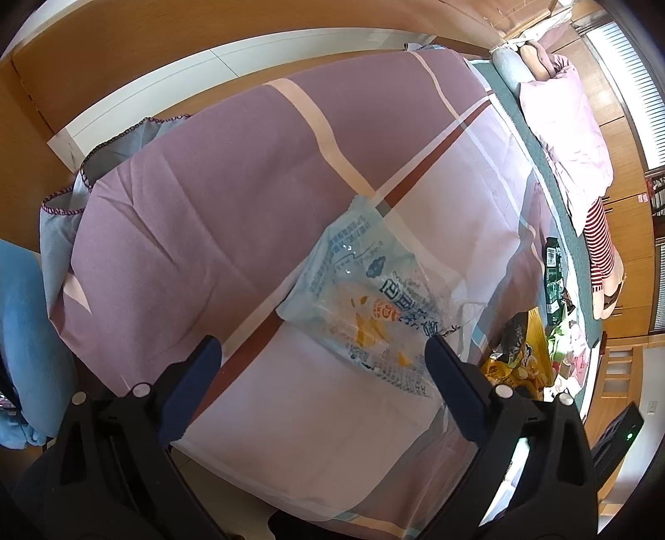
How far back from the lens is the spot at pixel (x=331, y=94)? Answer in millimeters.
Around 153 mm
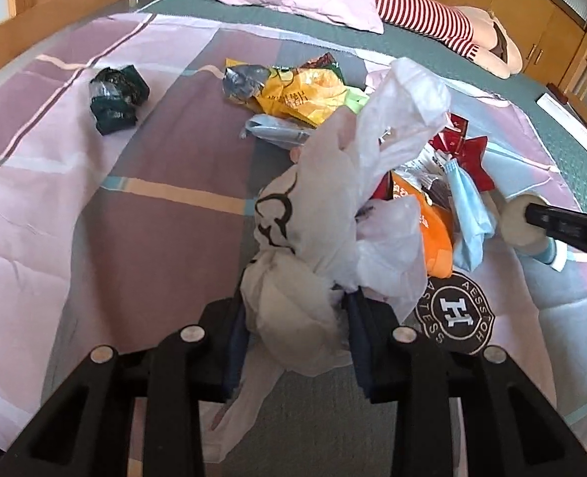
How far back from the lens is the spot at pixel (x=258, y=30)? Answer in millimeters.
Around 469 mm
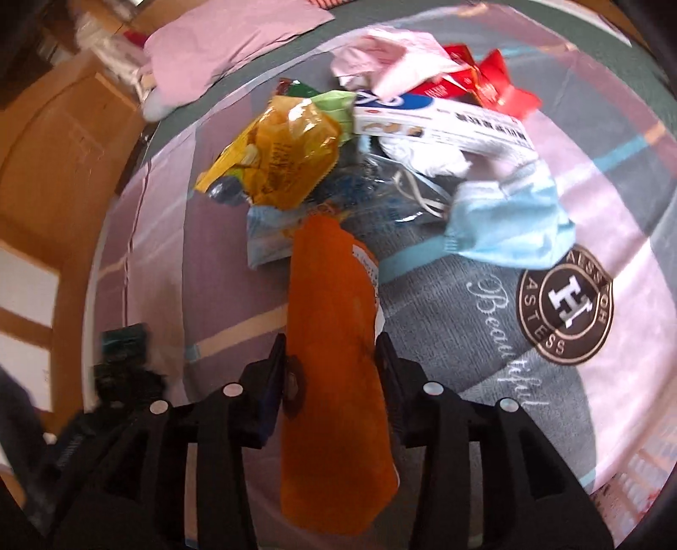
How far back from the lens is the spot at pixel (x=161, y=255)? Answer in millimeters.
Around 268 mm
